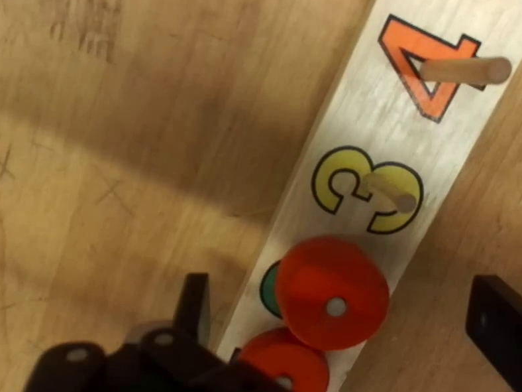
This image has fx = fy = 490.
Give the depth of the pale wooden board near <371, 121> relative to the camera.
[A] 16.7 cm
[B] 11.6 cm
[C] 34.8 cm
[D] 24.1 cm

[A]

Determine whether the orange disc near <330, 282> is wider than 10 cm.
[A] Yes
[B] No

[B]

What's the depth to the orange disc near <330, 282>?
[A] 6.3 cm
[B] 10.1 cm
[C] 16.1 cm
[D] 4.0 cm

[C]

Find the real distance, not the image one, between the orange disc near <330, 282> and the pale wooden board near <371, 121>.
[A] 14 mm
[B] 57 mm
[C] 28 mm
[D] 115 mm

[B]

